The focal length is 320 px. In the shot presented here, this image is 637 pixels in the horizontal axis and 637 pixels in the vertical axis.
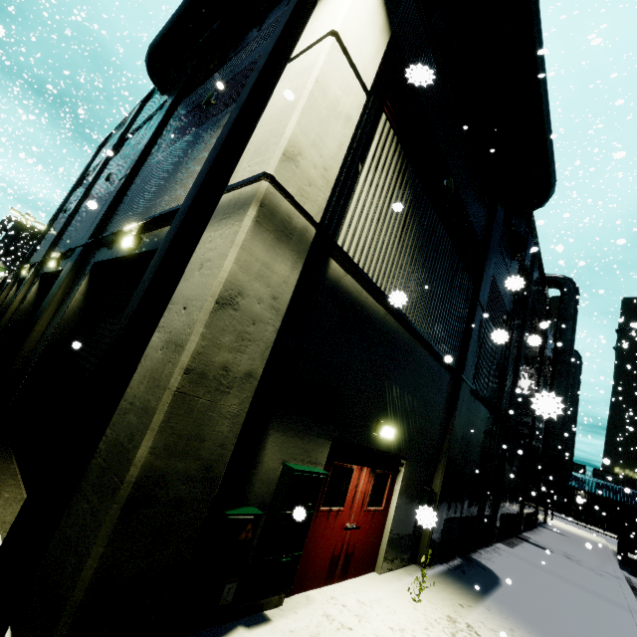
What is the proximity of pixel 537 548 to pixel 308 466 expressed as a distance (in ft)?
59.5

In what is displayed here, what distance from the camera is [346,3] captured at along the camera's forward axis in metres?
4.48

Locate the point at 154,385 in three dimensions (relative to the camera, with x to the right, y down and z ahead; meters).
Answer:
(-1.61, 0.66, 3.13)

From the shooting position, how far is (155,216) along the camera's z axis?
5.52 metres

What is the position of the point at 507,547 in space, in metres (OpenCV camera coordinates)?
(8.02, 9.75, 13.54)

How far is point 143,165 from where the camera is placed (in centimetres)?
980

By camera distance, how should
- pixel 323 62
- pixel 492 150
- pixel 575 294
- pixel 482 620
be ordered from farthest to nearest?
pixel 575 294, pixel 492 150, pixel 482 620, pixel 323 62

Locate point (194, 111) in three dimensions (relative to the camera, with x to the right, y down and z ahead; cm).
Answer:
(-335, -558, 860)

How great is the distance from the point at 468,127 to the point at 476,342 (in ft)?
20.9

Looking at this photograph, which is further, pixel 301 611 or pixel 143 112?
pixel 143 112

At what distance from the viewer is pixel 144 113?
51.3 feet

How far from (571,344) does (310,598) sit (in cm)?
2106

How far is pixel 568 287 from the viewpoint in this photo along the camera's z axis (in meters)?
20.3

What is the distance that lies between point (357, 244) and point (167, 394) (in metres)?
3.70

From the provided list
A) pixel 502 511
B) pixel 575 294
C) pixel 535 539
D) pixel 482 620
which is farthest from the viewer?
pixel 575 294

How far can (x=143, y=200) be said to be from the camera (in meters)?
7.79

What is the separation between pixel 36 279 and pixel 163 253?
1628 centimetres

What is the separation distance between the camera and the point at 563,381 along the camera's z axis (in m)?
18.5

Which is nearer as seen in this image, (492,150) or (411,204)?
(411,204)

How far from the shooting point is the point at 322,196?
4312 millimetres

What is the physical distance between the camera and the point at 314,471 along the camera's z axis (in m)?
4.48

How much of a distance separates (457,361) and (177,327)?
829 centimetres

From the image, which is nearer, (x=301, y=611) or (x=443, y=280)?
(x=301, y=611)
